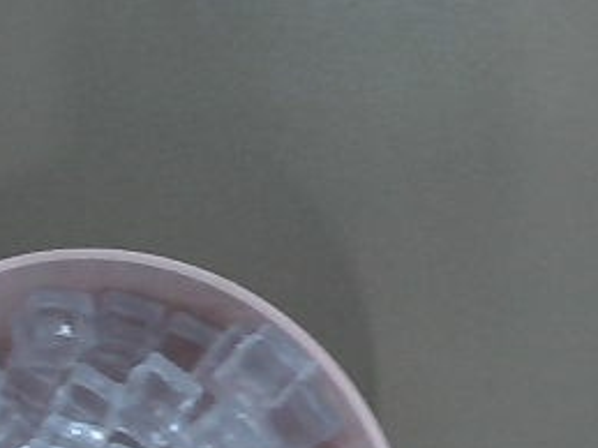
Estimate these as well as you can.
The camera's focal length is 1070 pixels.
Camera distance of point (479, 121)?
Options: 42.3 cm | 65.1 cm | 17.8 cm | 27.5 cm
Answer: 42.3 cm
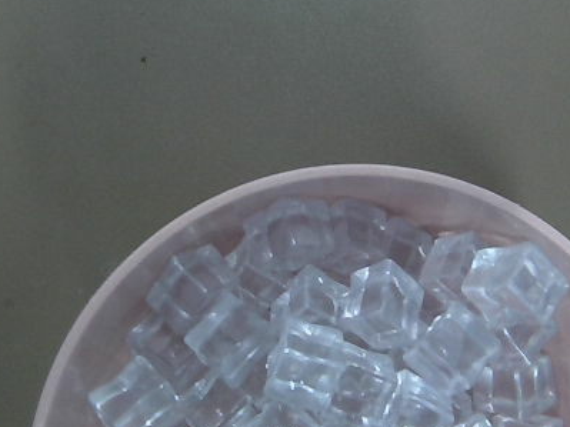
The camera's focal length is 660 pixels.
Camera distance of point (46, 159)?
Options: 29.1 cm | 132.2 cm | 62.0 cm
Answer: 29.1 cm
